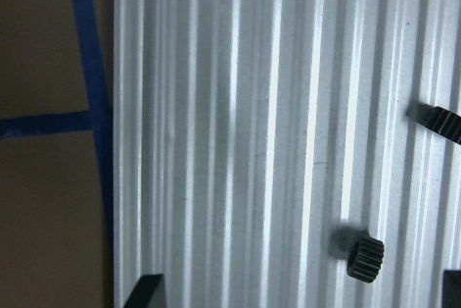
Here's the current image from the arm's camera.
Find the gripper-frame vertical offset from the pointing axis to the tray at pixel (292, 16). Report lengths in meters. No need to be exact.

0.10 up

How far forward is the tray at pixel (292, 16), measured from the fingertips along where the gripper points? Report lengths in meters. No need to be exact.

0.07

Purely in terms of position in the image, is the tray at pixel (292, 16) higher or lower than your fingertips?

higher

